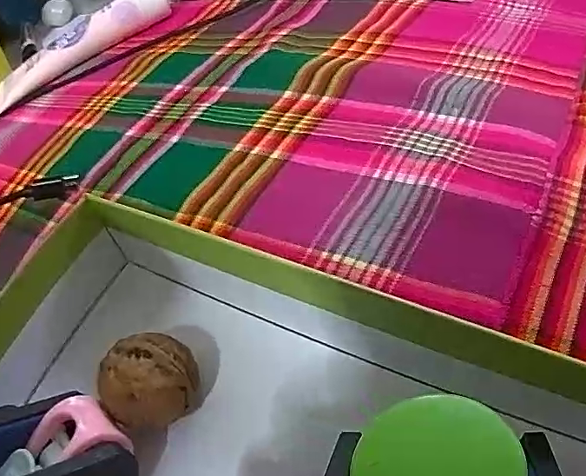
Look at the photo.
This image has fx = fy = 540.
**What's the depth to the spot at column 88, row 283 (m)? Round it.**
0.18

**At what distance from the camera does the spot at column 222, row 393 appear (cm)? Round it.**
15

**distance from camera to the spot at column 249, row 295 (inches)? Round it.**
6

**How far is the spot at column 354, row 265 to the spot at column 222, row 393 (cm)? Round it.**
6

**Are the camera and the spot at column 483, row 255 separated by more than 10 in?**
No

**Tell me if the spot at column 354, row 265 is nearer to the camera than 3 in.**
No

